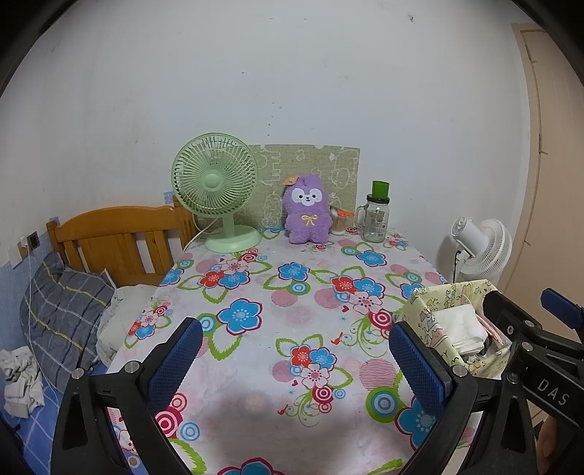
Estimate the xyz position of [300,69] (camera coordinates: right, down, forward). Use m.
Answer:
(0.019, -0.589, 0.535)

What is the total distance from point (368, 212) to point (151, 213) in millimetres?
739

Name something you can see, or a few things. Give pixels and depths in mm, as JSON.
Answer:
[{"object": "purple plush toy", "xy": [307, 210], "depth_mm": 641}, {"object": "green desk fan", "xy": [215, 190], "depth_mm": 486}, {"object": "green lid", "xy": [381, 190], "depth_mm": 605}, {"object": "floral tablecloth", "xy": [292, 292], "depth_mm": 456}]

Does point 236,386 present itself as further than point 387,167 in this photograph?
No

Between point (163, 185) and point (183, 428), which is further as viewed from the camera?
point (163, 185)

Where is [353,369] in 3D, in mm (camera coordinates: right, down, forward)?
(86, 166, 289)

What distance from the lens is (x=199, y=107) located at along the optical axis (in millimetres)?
568

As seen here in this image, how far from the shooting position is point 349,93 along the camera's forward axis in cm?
58.0

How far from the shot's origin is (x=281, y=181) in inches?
28.11

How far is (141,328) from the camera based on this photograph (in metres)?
0.336

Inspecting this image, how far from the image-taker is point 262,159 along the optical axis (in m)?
0.677

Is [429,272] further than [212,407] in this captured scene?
Yes

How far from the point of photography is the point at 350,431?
0.668ft

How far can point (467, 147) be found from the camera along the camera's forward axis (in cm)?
65.4

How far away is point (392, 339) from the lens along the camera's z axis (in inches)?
4.06

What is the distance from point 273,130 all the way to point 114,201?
68.3 centimetres

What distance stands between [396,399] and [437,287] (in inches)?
7.06

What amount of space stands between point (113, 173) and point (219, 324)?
763mm
